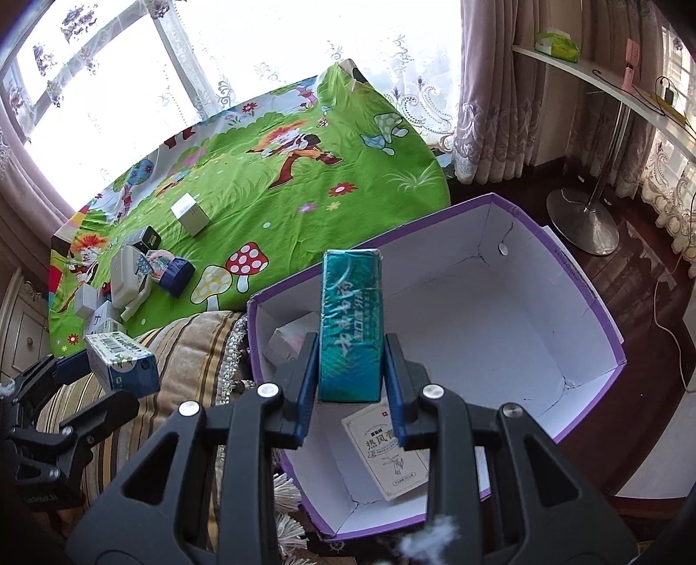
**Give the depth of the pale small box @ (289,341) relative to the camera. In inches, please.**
~9.3 in

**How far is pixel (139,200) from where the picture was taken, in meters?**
~0.555 m

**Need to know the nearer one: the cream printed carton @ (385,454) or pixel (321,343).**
Pixel (321,343)

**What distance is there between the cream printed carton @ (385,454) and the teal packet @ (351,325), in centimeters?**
~17.8 cm

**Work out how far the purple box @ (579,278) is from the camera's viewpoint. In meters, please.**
~0.190 m

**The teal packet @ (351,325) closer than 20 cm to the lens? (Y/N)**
Y

